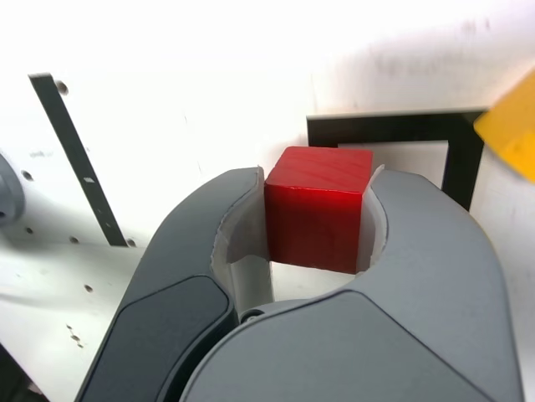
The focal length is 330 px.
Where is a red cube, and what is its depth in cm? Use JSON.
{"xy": [314, 188], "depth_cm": 11.3}
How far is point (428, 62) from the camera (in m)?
0.165
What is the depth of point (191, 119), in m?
0.213
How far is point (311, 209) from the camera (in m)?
0.117
